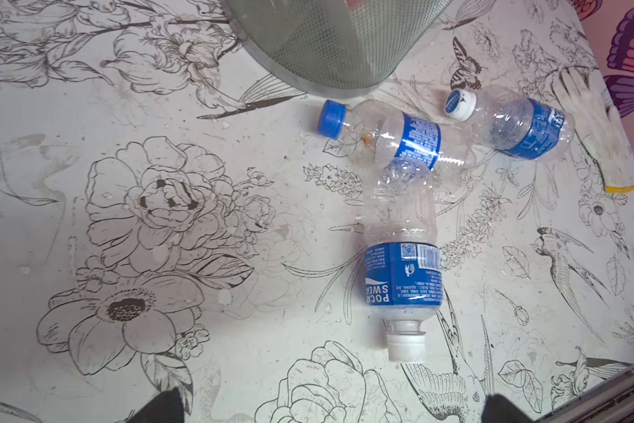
Prompt: If the white-capped bottle at x=516, y=125 must leave the photo by the nearest side, which way does it travel, left or right?
Response: right

Prompt: To increase the gap between the white-capped bottle at x=516, y=125 and the blue-capped bottle at x=390, y=135 by moving only the white-capped bottle at x=516, y=125, do I sweep it left or right in the image?
Response: right

